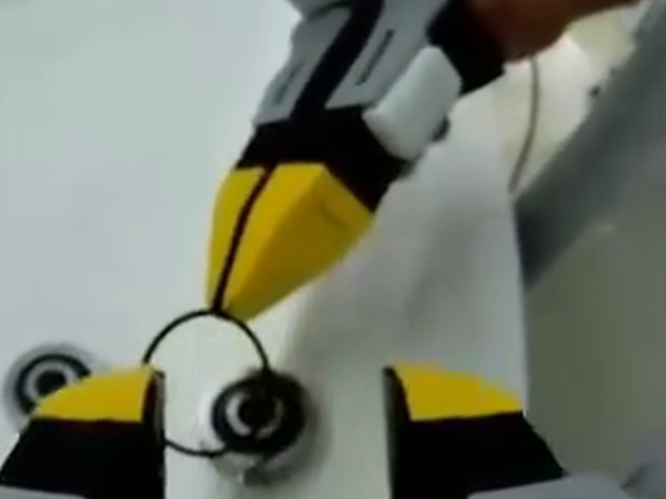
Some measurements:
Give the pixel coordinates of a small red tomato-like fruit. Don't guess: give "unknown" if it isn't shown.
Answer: unknown
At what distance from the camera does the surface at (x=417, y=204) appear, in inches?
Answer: 11.2
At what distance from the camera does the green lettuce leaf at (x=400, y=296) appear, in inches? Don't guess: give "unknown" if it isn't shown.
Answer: unknown
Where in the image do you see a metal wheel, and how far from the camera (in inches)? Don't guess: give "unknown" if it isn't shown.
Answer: (x=265, y=417), 6.7 inches
